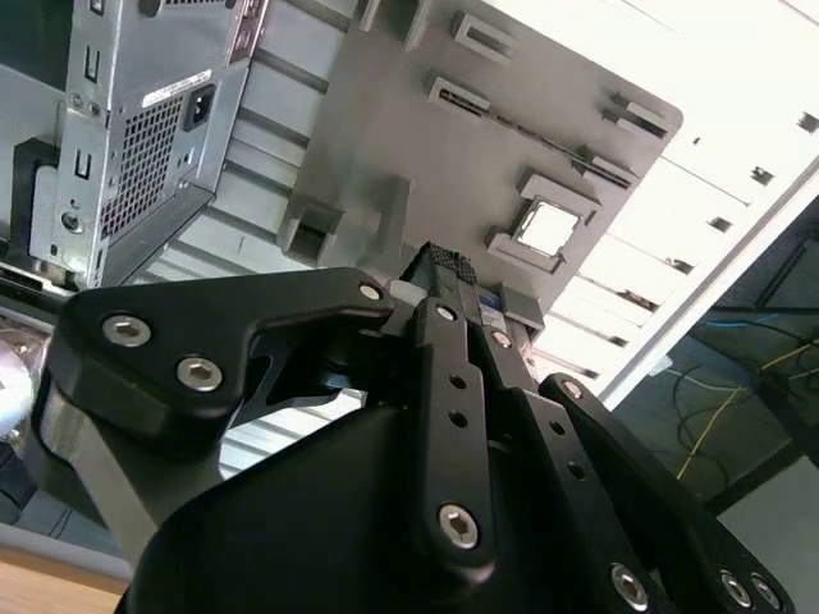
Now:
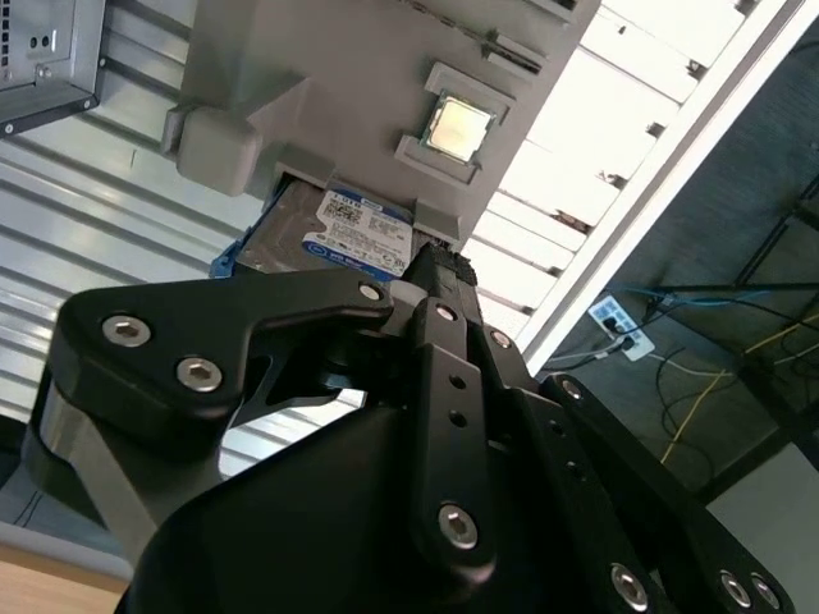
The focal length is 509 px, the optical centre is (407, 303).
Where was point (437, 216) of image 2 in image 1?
[520, 298]
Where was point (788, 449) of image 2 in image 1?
[801, 461]
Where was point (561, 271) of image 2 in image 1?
[625, 342]
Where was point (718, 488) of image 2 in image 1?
[731, 497]
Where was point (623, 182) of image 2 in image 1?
[688, 267]
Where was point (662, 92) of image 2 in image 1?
[731, 195]
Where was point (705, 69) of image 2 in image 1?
[771, 176]
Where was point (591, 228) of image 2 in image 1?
[656, 306]
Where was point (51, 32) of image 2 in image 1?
[190, 150]
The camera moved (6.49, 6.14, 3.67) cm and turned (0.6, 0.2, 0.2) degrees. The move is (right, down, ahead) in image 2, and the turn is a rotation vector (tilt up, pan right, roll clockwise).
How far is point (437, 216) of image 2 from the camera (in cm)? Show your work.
Same point in image 1: (520, 298)
Lens distortion: small
Without the rotation = (520, 298) rotated by (-0.6, -0.2, -0.2) degrees = (518, 303)
Parallax in y = 303 - 216 = 87 px
Pixels from centre = 303 - 303 = 0 px
Depth = (focal length · move down - pixels from centre · move ahead) / parallax = (509 · 6.14 - 0 · 3.67) / 87 = (3125.26 - 0) / 87 = 3125.26 / 87 = 35.9 cm
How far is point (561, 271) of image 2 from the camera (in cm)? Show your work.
Same point in image 1: (625, 342)
Lens distortion: small
Without the rotation = (625, 342) rotated by (-0.6, -0.2, -0.2) degrees = (623, 347)
Parallax in y = 347 - 271 = 76 px
Pixels from centre = 347 - 303 = 44 px
Depth = (focal length · move down - pixels from centre · move ahead) / parallax = (509 · 6.14 - 44 · 3.67) / 76 = (3125.26 - 161.48) / 76 = 2963.78 / 76 = 39.0 cm
